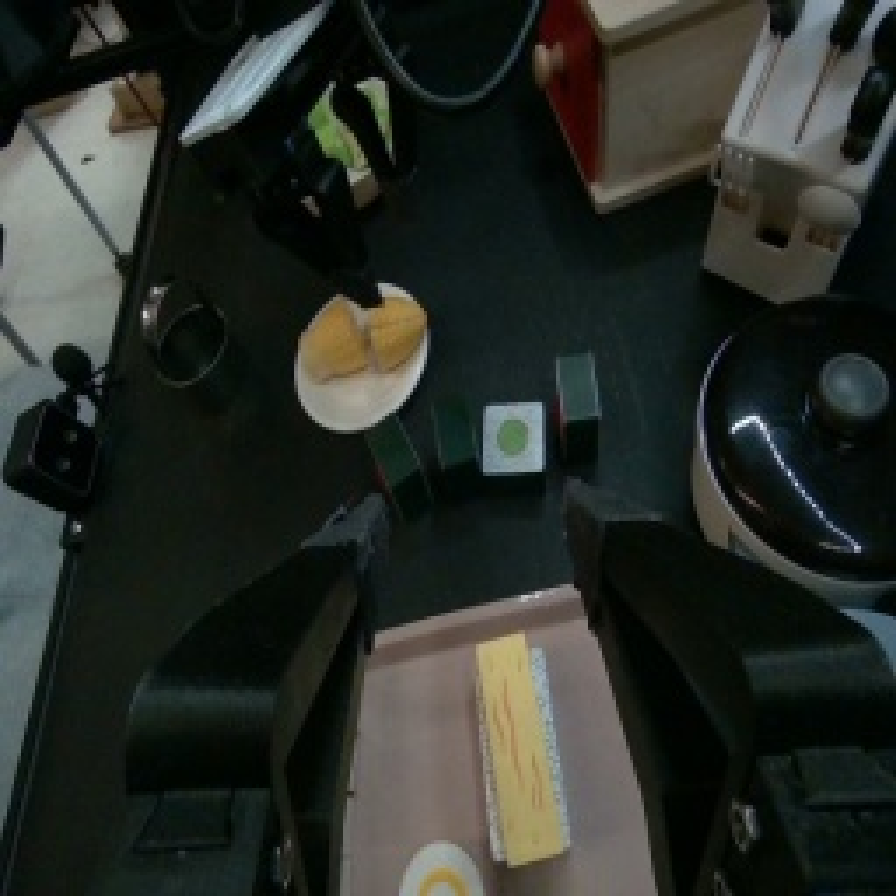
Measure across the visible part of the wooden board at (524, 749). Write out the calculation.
True size ≈ 3.2 cm
Endpoints: (484, 754), (553, 746)
Size in the image = √((553 - 484)² + (754 - 746)²) = 69 px
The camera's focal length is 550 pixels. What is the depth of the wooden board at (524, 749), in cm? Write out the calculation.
Distance from the camera = focal length · true size / size in the image = 550 · 3.2 / 69 = 25.5 cm
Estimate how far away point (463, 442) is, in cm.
32.1
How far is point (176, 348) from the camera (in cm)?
39.8
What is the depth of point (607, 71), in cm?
35.1
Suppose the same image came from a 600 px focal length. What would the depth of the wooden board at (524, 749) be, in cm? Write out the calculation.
Distance from the camera = focal length · true size / size in the image = 600 · 3.2 / 69 = 27.8 cm
